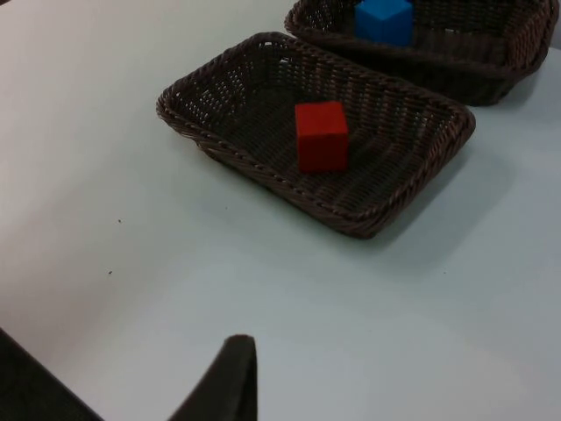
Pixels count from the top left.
<question>What distance separates the point at (464, 74) from the camera (metres)?</question>
<answer>0.572 metres</answer>
<question>What distance is the point at (543, 394) from the camera at (metres)?</question>
<answer>0.393 metres</answer>
<question>At what distance from the camera does the point at (63, 308) appear (metres)?</question>
<answer>0.478 metres</answer>
